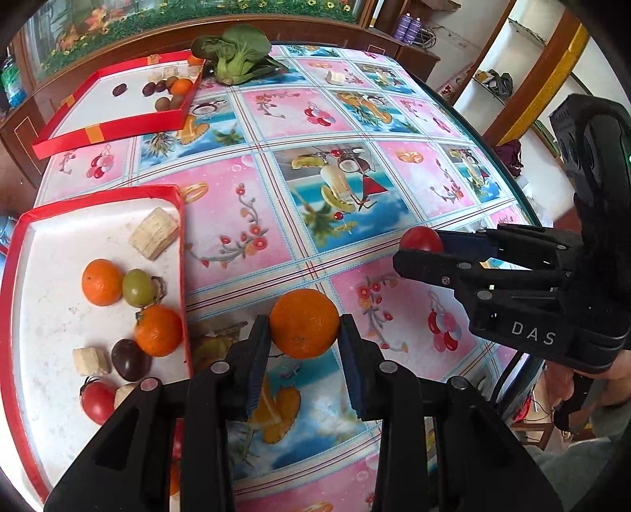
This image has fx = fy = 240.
The green bok choy at column 237, row 53 vs the surface at column 154, row 306: is the first one nearer the camera? no
Distance of the green grape at column 137, row 288 from the lens in cm? 13.8
Quick one: depth of the surface at column 320, row 86 in cm? 34.1
